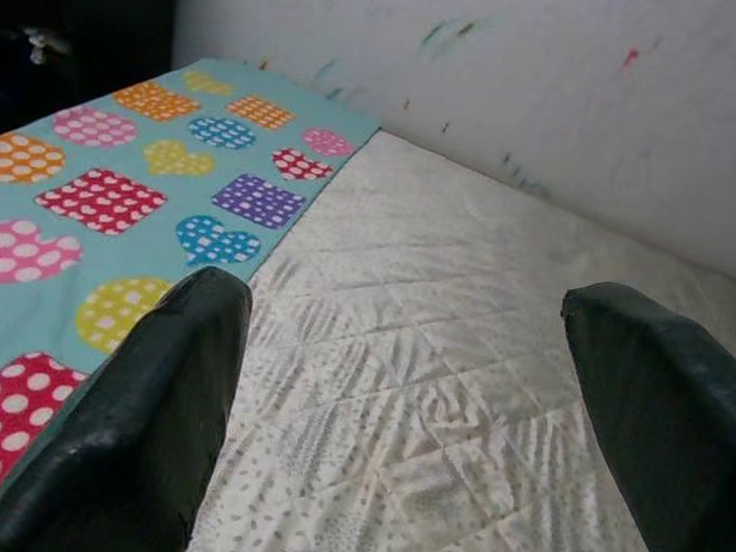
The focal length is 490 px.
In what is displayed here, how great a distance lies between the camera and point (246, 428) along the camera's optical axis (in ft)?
1.66

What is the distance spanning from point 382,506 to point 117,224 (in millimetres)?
512

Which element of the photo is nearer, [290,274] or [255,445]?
[255,445]

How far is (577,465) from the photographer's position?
2.008 feet

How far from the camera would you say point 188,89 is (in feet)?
3.48

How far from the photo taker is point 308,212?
86.4cm

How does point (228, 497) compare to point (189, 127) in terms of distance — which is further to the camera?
point (189, 127)

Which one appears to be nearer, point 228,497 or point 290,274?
point 228,497

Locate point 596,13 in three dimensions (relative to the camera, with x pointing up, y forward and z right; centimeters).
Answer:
(58.1, 107.5, 50.6)

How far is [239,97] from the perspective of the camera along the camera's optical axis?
1.12 metres

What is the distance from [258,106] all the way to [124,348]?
1141 mm

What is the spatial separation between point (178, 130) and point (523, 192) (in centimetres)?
85.3

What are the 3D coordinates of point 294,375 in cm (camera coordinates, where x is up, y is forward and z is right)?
(-11.7, 57.5, -8.7)

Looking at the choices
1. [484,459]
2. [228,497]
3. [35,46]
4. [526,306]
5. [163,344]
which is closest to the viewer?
[163,344]

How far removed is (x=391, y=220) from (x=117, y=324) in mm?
532

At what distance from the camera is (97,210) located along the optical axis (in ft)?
2.26

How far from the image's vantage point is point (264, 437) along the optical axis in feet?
1.65

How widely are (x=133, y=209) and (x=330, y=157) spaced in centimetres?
45.8

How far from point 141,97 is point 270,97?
0.31 meters

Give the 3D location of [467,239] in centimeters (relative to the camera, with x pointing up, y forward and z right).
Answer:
(7.3, 98.1, 20.0)

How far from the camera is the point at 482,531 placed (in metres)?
0.50

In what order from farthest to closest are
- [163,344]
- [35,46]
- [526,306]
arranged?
1. [35,46]
2. [526,306]
3. [163,344]

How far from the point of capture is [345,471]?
0.50 metres
